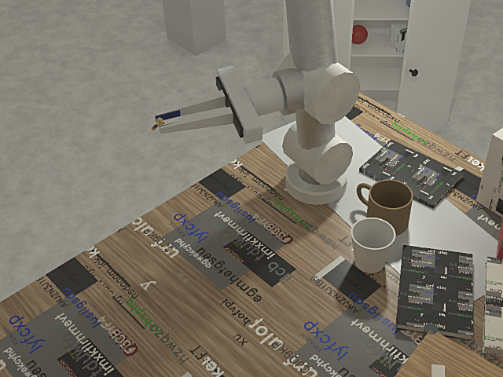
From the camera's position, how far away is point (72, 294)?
1364mm

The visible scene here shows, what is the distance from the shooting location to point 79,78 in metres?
3.399

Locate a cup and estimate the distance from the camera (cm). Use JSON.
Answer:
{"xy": [372, 238], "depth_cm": 139.6}

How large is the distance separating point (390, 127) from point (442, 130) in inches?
55.77

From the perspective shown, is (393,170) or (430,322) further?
(393,170)

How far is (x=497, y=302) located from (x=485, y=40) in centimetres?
250.7

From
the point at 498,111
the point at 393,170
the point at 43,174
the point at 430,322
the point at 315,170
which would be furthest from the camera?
the point at 498,111

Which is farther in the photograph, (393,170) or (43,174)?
(43,174)

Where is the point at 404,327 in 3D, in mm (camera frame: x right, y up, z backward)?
(267, -242, -1276)

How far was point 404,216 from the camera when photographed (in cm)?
141.4

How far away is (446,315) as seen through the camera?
1.281m

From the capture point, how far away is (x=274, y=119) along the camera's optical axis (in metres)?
3.120

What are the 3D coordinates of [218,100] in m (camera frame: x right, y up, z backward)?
(-0.055, 0.147, -1.226)

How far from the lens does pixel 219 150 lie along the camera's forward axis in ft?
9.785

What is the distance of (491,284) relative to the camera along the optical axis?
1323mm

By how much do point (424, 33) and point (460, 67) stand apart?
2.813 ft

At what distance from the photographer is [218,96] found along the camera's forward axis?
48.06 inches

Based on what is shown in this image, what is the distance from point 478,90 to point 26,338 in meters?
2.484
